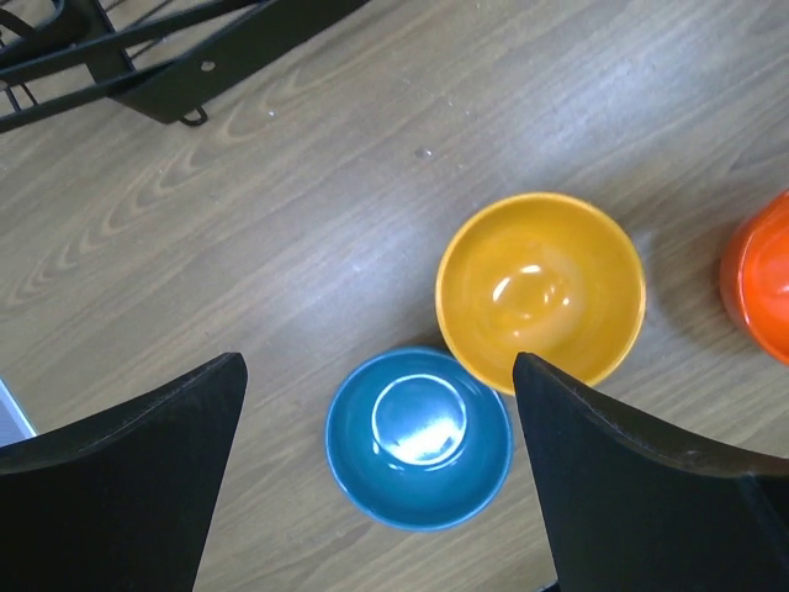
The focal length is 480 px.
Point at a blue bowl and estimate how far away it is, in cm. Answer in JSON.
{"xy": [417, 432], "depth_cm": 33.6}
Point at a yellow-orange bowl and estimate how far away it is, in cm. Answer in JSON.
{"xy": [540, 274], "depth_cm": 29.6}
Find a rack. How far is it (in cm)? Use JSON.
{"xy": [80, 36], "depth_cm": 23.1}
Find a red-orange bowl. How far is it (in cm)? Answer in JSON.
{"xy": [766, 252], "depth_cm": 28.9}
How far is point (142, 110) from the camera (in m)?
0.292
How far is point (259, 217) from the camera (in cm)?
34.1
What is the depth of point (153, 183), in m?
0.347
